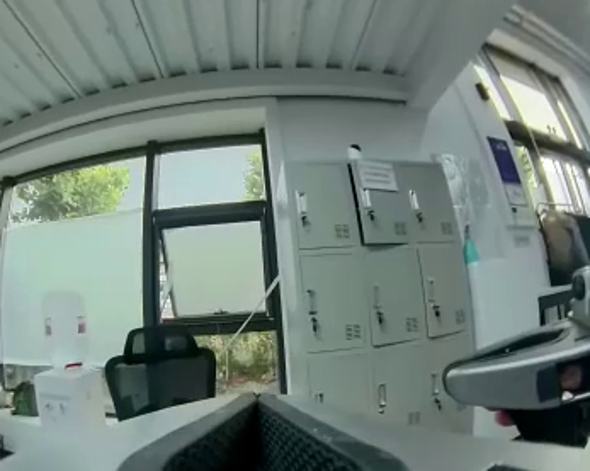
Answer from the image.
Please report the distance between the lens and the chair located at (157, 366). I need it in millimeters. approx. 939 millimeters
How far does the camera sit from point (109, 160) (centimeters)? approx. 181.0 centimeters
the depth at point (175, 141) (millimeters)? approx. 1929 millimeters
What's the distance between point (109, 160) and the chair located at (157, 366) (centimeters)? approx. 179.1 centimeters
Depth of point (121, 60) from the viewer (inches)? approx. 54.0 inches
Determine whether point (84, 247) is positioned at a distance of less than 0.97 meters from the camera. no
